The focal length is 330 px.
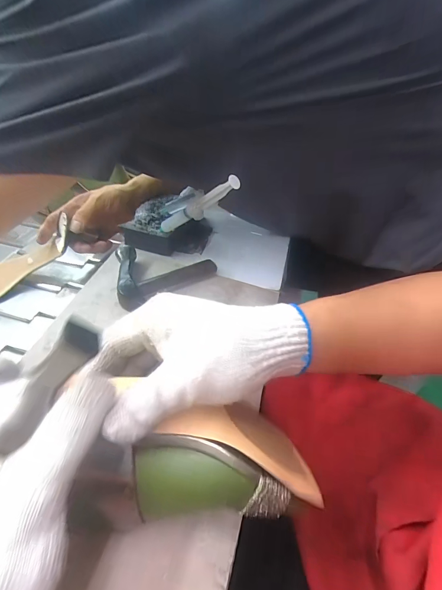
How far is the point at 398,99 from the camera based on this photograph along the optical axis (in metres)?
0.34

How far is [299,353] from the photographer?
23.6 centimetres

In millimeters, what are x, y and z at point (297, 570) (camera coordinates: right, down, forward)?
(78, 281, 337)

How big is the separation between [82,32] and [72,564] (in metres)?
0.41

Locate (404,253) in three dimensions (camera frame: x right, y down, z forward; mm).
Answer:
(261, -59, 469)

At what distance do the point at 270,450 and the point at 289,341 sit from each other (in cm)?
8.6

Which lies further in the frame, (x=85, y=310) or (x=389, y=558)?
(x=85, y=310)

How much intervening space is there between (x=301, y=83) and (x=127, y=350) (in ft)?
0.97

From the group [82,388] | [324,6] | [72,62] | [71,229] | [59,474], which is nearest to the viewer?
[59,474]

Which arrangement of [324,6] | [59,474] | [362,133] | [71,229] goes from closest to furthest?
[59,474] → [324,6] → [362,133] → [71,229]

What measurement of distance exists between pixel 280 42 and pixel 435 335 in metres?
0.28

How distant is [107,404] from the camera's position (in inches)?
7.30

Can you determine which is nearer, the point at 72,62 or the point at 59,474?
the point at 59,474

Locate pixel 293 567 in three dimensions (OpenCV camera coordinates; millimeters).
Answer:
(75, 280, 339)

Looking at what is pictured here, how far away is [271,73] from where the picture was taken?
307 mm

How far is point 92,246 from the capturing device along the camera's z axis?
503mm

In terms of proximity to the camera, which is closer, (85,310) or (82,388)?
(82,388)

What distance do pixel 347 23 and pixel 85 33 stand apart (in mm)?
224

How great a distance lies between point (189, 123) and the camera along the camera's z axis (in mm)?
319

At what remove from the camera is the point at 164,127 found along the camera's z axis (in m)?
0.31

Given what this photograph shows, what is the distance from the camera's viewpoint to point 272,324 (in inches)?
9.48

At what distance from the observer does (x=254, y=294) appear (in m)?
0.44

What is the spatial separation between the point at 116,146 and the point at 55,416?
0.742ft
